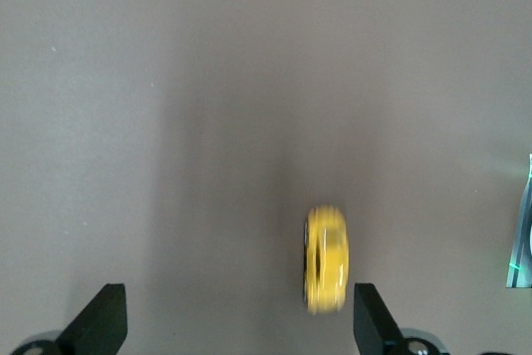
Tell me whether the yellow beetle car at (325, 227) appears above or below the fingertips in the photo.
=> above
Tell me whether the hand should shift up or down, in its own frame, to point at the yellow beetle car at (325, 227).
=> down
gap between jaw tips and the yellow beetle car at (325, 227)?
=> approx 281 mm
